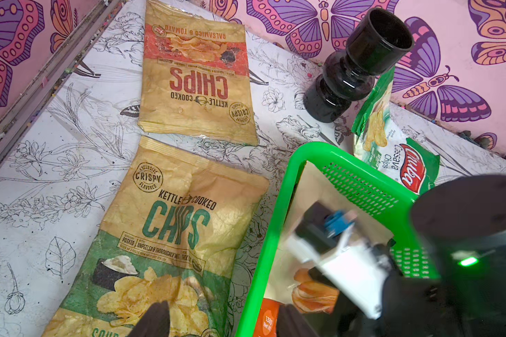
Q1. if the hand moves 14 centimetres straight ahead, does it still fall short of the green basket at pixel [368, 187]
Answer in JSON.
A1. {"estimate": true}

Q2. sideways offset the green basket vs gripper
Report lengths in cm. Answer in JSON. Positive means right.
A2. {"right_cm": 22.4}

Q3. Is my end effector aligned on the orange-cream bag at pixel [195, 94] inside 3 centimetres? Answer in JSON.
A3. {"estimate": false}

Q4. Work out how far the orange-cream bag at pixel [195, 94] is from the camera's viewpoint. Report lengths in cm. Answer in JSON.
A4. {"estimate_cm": 41.9}

